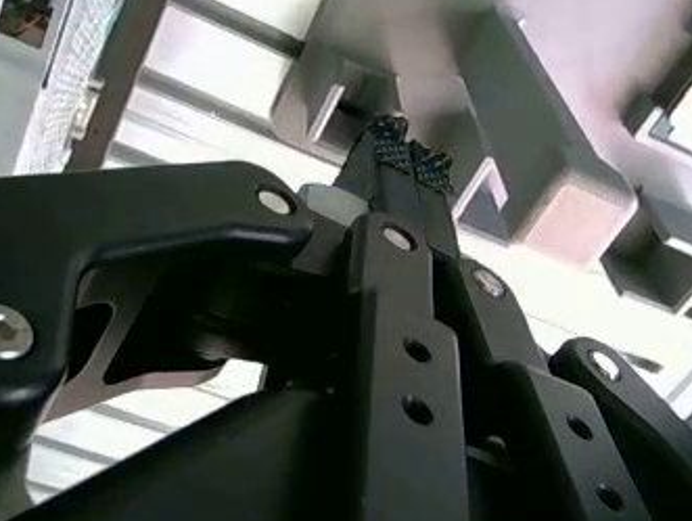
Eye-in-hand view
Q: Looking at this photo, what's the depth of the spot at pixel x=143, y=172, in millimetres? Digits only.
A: 105
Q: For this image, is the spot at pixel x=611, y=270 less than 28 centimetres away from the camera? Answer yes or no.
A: No
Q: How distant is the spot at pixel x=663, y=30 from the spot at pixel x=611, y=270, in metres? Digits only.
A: 0.111
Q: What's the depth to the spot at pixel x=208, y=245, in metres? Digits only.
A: 0.101
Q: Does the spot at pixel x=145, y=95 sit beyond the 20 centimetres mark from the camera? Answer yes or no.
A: Yes
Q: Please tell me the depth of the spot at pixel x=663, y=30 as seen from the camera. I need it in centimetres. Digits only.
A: 34.8
